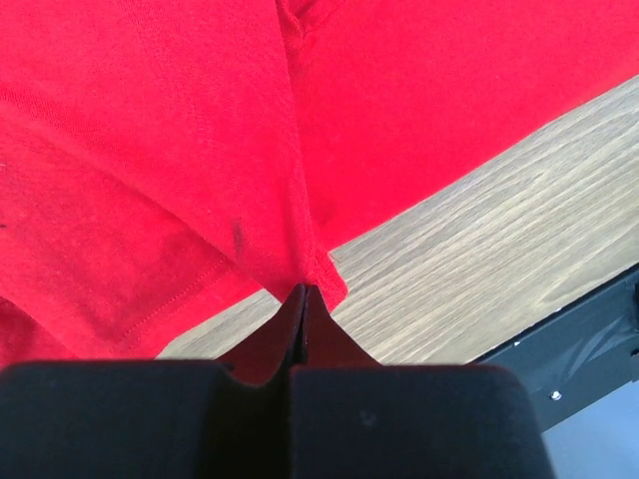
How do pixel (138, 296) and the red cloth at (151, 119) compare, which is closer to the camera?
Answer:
the red cloth at (151, 119)
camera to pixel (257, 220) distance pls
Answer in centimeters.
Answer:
17.2 centimeters
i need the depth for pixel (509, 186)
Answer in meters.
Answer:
0.216 meters
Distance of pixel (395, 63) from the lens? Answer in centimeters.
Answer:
16.9 centimeters
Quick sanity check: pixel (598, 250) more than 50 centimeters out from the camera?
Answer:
no
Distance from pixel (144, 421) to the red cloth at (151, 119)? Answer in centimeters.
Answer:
14.6 centimeters
